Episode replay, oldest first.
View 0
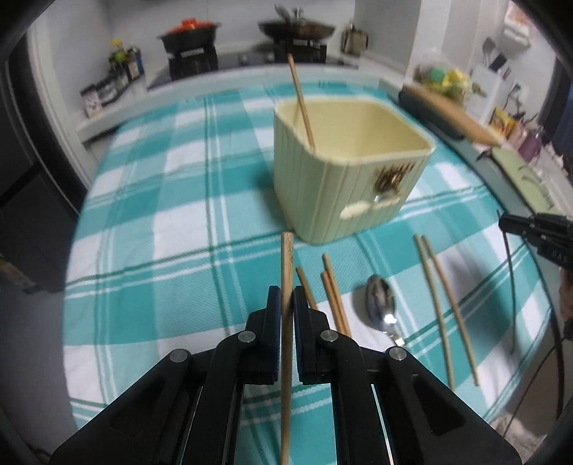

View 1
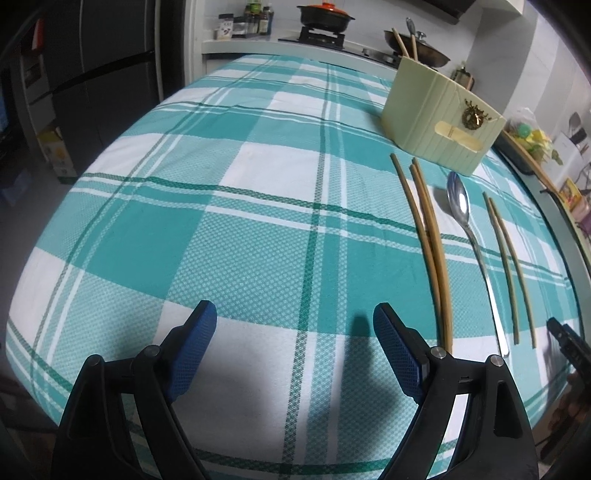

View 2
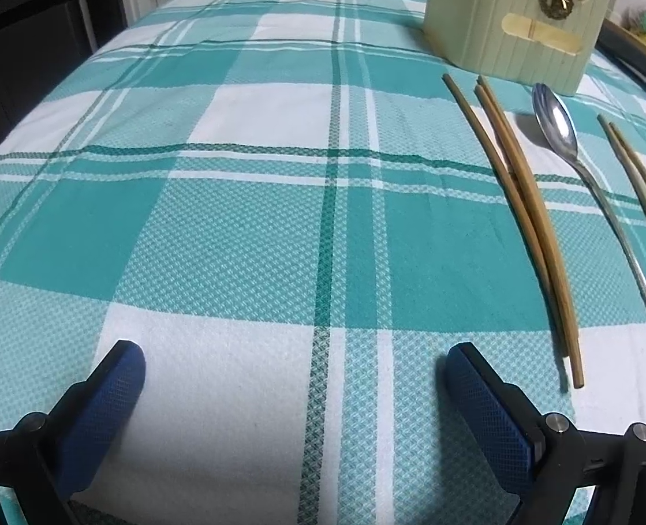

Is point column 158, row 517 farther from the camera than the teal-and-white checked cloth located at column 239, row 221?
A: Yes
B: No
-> B
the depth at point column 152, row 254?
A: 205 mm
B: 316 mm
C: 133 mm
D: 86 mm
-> C
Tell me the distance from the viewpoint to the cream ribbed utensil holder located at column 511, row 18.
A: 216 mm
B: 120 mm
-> A
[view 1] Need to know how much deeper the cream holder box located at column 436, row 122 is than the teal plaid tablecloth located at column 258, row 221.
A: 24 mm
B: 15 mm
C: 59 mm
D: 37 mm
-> C
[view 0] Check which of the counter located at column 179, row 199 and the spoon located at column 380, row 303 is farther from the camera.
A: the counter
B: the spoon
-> A
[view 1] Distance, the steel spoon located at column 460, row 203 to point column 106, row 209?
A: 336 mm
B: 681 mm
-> A
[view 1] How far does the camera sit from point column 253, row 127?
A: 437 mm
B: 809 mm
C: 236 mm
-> C
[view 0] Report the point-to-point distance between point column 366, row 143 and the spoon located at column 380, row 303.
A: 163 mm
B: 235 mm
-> B
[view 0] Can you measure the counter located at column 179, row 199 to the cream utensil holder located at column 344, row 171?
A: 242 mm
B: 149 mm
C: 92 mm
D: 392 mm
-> A
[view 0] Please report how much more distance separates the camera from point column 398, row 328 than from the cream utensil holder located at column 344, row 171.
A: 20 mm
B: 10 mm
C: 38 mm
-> C
